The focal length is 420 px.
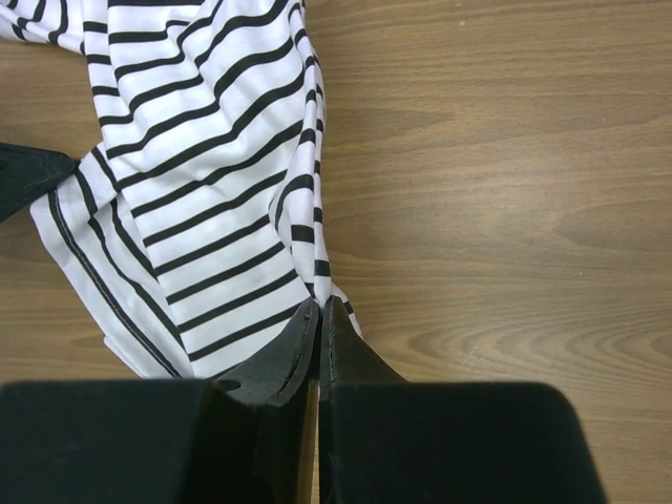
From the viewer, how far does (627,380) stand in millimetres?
241

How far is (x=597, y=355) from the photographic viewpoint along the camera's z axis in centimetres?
24.2

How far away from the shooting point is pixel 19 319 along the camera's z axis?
11.23 inches

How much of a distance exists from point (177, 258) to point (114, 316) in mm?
57

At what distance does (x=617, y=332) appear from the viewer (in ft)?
0.787

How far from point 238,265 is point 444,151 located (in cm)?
14.0

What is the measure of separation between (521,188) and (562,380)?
0.117 meters

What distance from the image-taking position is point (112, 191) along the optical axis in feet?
0.838

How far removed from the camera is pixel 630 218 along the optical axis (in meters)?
0.237

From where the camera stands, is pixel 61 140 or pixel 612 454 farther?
pixel 61 140

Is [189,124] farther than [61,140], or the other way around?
[61,140]

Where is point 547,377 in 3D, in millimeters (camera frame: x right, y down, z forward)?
(125, 73, 246)

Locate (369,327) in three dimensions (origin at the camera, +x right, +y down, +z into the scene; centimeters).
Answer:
(1.9, 4.4, 25.7)

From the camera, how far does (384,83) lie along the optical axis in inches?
9.82

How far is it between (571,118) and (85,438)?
0.900 ft

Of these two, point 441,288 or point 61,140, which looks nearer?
point 441,288

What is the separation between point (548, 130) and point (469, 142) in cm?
4.5

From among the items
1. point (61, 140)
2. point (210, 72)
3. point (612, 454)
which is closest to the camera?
point (210, 72)

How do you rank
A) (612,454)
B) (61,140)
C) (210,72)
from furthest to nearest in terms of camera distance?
(61,140)
(612,454)
(210,72)

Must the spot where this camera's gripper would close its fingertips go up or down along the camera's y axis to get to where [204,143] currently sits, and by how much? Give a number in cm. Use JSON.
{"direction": "up", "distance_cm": 8.0}

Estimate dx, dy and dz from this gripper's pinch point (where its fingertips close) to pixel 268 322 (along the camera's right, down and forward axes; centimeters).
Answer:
(-3.7, 2.2, 10.0)

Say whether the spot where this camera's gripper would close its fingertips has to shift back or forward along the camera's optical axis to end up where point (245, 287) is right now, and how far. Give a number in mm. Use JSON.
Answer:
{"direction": "forward", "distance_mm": 101}

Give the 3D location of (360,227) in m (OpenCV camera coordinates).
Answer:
(0.014, -0.017, 0.255)

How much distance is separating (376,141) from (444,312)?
0.366 feet

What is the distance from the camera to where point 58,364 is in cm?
28.3

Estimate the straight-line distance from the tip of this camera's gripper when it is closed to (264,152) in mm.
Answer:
114

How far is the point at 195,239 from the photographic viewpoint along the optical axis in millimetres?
248
